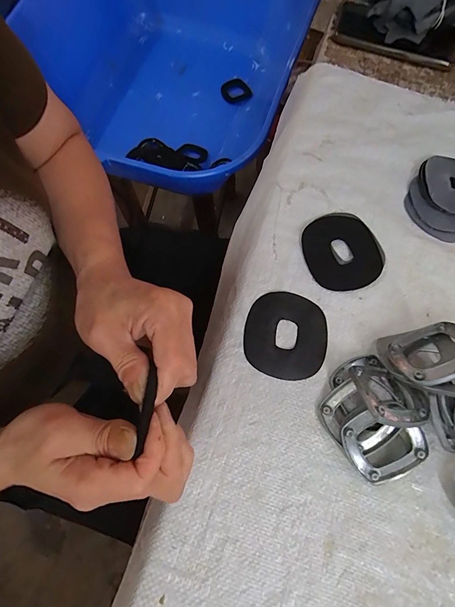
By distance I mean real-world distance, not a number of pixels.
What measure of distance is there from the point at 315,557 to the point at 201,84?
0.853 m

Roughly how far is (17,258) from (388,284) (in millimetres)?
329

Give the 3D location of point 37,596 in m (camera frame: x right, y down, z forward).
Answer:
(-0.459, 0.708, 0.802)

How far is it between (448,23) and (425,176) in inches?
10.96

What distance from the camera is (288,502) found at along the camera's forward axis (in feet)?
0.885

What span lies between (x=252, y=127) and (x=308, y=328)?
53.7 cm

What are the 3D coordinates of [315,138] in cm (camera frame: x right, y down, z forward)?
(10.2, -19.2, 38.5)

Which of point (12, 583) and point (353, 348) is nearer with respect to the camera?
point (353, 348)

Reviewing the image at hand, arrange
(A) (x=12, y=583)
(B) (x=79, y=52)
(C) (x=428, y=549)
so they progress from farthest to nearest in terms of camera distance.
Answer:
1. (A) (x=12, y=583)
2. (B) (x=79, y=52)
3. (C) (x=428, y=549)

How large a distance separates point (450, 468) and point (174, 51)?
3.068ft

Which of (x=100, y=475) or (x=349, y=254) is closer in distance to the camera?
(x=100, y=475)

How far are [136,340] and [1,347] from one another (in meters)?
0.124

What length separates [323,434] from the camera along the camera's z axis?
0.946 ft

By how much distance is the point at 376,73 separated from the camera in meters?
0.432

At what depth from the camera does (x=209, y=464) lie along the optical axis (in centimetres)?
27.5

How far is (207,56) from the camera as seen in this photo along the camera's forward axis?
78.2 centimetres

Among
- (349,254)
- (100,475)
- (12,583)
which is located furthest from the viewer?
(12,583)

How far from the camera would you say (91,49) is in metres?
0.740

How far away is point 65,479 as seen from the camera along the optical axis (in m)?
0.183

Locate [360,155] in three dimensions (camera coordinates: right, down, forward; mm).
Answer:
(156, -173, 386)

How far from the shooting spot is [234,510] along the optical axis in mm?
266

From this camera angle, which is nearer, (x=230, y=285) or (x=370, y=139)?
(x=230, y=285)

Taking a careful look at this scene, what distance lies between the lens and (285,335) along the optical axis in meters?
0.315
